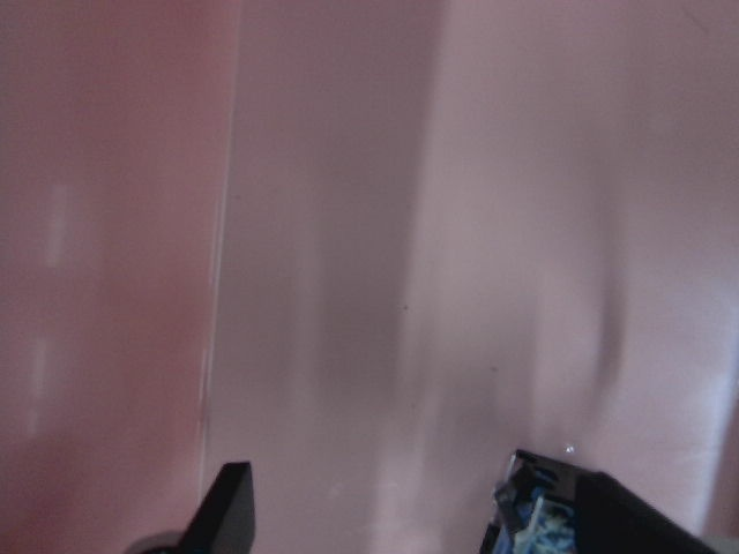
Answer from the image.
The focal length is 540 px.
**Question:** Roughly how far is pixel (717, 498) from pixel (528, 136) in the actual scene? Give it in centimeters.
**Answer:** Looks like 12.0 centimeters.

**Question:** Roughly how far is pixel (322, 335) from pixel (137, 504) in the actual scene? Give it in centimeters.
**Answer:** Looks like 8.0 centimeters.

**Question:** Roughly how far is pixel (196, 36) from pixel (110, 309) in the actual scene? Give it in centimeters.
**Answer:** Looks like 8.5 centimeters.

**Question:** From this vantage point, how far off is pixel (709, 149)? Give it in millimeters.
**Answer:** Pixel (709, 149) sits about 149 millimeters away.

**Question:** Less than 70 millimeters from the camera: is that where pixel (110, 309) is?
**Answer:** no

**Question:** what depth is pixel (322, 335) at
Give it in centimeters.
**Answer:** 16.1 centimeters, roughly.

